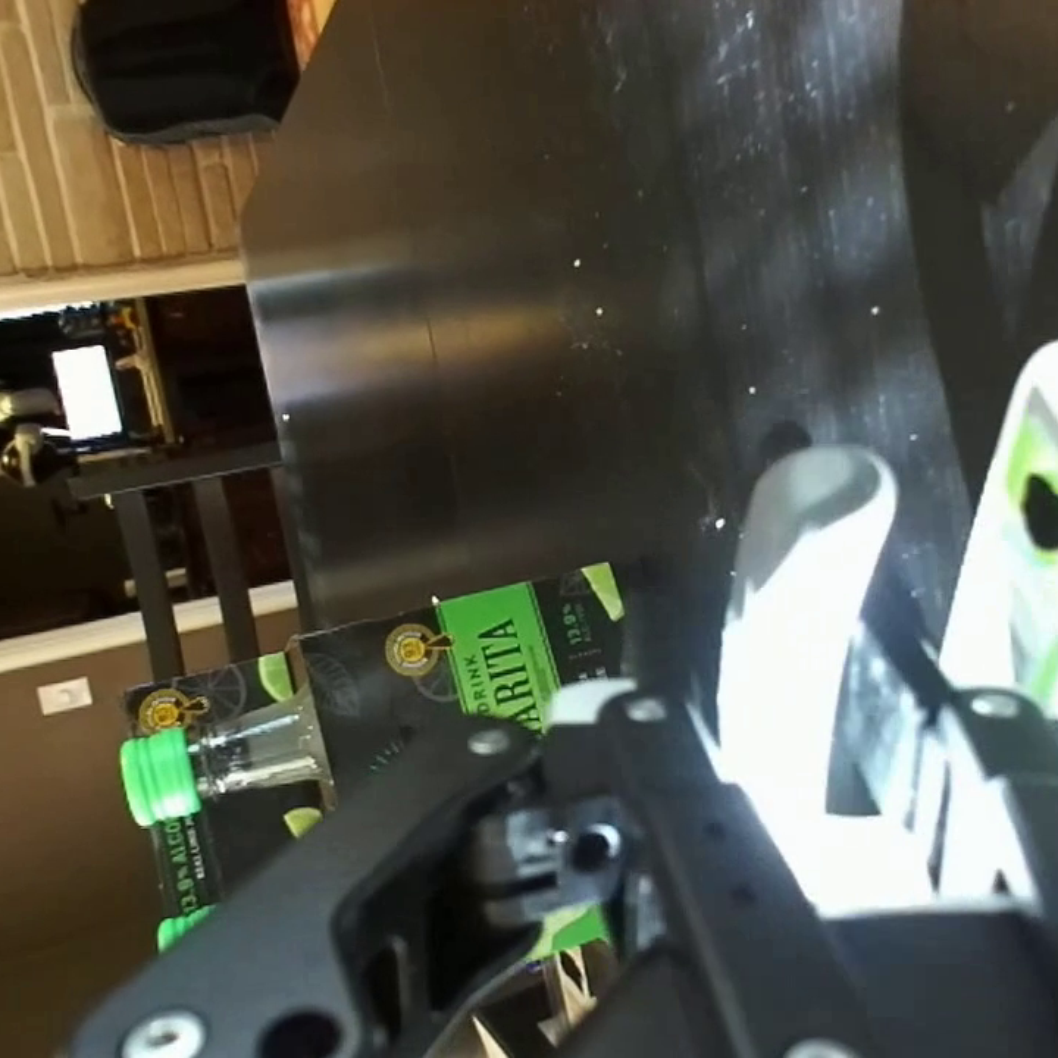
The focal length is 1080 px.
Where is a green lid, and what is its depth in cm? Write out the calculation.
Position in the image: (153, 758)
Edges: (148, 736), (167, 818)
Apparent size = √((167 - 148)² + (818 - 736)²) = 84 px
Real size ≈ 2.4 cm
Depth = focal length × real size / apparent size = 1080 × 2.4 / 84 = 30.9 cm
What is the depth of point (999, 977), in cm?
8.8
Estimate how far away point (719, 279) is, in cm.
26.9
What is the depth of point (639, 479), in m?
0.34
